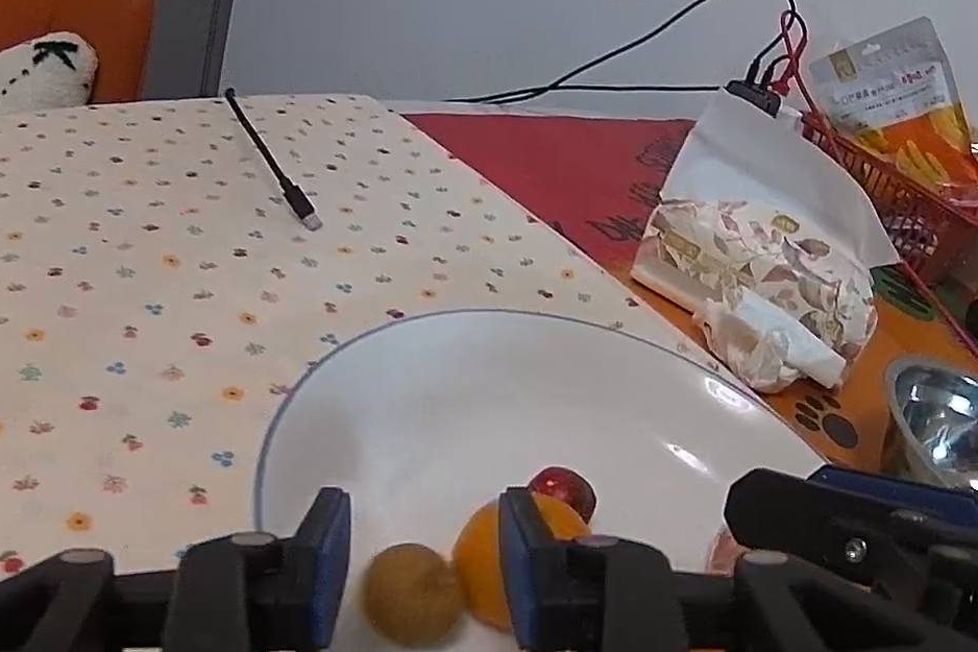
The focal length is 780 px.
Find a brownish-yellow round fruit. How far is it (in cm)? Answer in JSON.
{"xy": [411, 588], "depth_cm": 19.0}
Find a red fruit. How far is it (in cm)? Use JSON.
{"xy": [567, 484], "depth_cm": 22.9}
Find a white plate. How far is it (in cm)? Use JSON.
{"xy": [428, 414], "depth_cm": 25.7}
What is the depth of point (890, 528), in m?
0.13
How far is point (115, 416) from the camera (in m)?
0.24
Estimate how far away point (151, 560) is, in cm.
20.2
